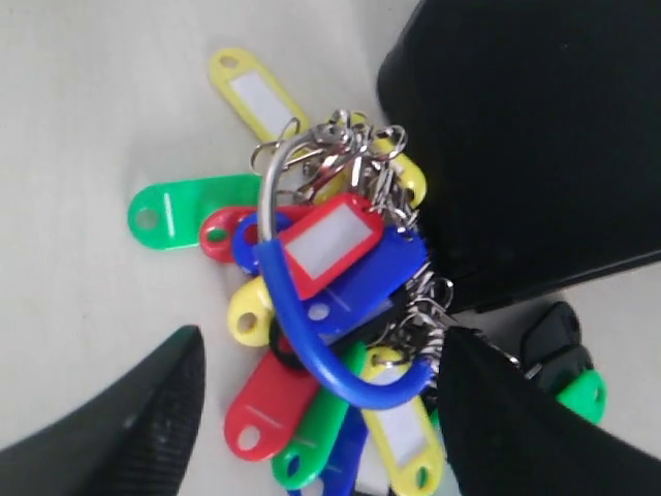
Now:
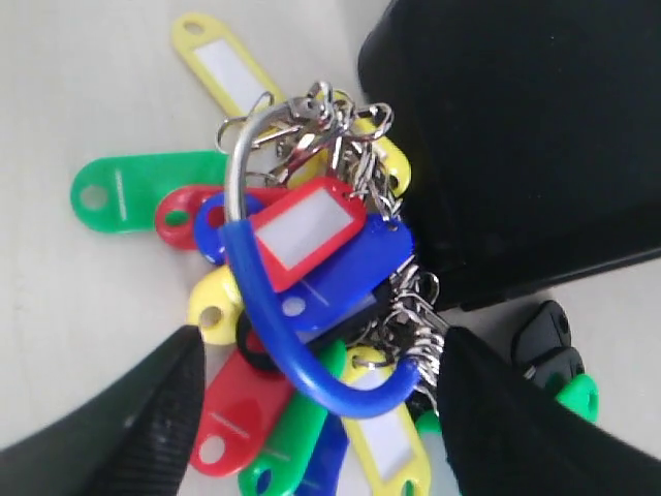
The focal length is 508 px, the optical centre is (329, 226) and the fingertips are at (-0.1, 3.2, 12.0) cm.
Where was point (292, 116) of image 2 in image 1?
[316, 141]
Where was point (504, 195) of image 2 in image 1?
[509, 206]
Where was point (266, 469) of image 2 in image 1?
[296, 455]
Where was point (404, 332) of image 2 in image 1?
[419, 333]
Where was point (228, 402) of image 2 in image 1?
[262, 396]
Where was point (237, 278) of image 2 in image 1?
[269, 288]
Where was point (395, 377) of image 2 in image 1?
[409, 374]
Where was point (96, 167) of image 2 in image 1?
[148, 193]
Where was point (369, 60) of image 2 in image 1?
[387, 80]
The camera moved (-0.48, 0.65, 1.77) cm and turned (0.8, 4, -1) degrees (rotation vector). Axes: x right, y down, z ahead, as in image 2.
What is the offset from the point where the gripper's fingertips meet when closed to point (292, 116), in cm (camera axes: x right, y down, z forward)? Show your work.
Same point in image 1: (316, 141)
Lens distortion: small
With the camera's turn undone = (316, 141) rotated by (-0.8, -4, 1) degrees = (282, 147)
Disparity in y = 147 - 116 = 31 px
Pixels from centre = 147 - 226 = -79 px
Depth = (focal length * move down - pixels from centre * move ahead) / disparity = (508 * 0.65 - (-79) * 1.77) / 31 = (330.2 - (-139.83)) / 31 = 470.03 / 31 = 15.2 cm
Right of the camera = (x - centre x) * depth / focal length = (292 - 329) * 15.2 / 508 = -1.1 cm
Down from the camera = (y - centre y) * depth / focal length = (116 - 226) * 15.2 / 508 = -3.3 cm
From the fingertips = (right, down, depth) - fingertips = (-1.1, -3.3, 15.2) - (-0.1, 3.2, 12.0) = (-1.0, -6.5, 3.2) cm
Between the fingers? no
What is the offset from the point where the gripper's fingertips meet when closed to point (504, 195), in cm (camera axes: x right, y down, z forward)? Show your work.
Same point in image 1: (509, 206)
Lens distortion: small
With the camera's turn undone = (509, 206) rotated by (-0.8, -4, 1) degrees = (470, 216)
Disparity in x = 470 - 504 = -34 px
Pixels from centre = 470 - 329 = 141 px
Depth = (focal length * move right - pixels from centre * move ahead) / disparity = (508 * (-0.48) - 141 * 1.77) / (-34) = (-243.84 - 249.57) / (-34) = -493.41 / (-34) = 14.5 cm
Right of the camera = (x - centre x) * depth / focal length = (504 - 329) * 14.5 / 508 = 5.0 cm
Down from the camera = (y - centre y) * depth / focal length = (195 - 226) * 14.5 / 508 = -0.9 cm
From the fingertips = (right, down, depth) - fingertips = (5.0, -0.9, 14.5) - (-0.1, 3.2, 12.0) = (5.1, -4.1, 2.5) cm
Between the fingers? no
